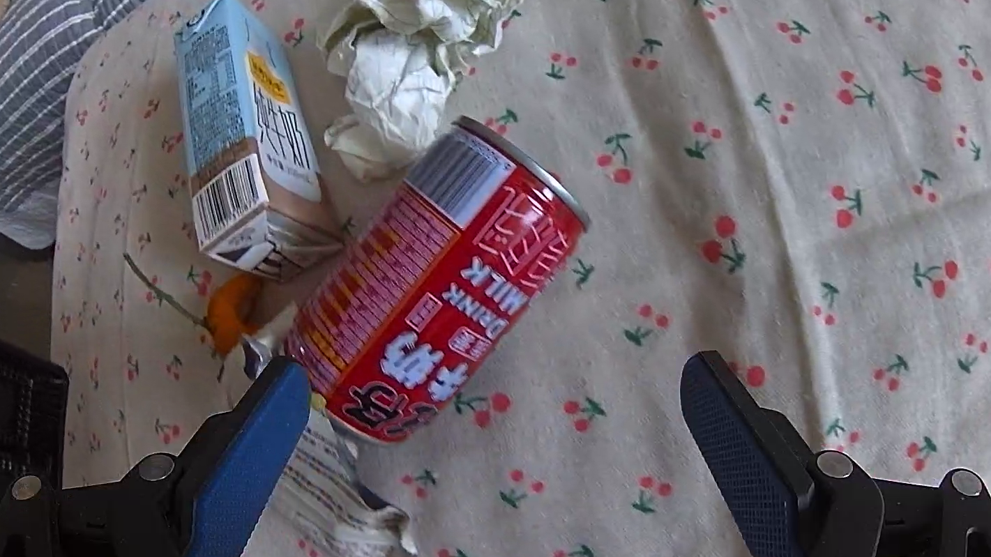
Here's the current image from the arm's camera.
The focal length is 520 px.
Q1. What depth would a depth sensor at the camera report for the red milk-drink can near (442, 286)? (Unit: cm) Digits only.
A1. 12.9

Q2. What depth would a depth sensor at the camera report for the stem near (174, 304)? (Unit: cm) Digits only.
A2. 21.3

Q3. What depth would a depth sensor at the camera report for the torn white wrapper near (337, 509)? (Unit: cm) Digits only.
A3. 16.2

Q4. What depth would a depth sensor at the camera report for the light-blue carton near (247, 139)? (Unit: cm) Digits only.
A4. 16.1

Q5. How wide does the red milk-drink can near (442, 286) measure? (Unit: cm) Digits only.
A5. 4.7

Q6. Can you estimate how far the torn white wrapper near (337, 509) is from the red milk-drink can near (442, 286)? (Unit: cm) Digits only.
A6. 10.6

